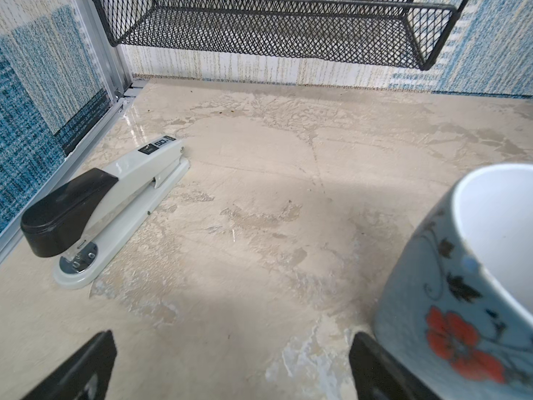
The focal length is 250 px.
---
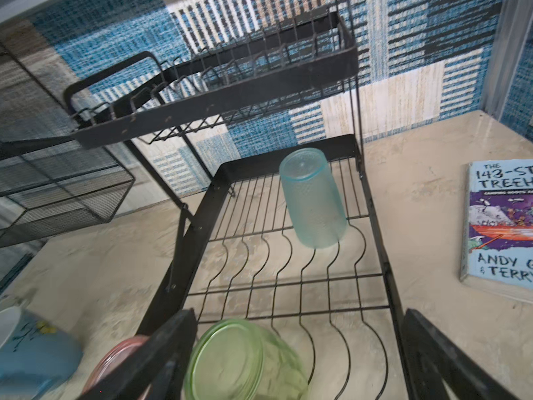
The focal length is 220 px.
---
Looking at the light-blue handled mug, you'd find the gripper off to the right in this shot.
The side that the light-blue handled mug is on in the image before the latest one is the right.
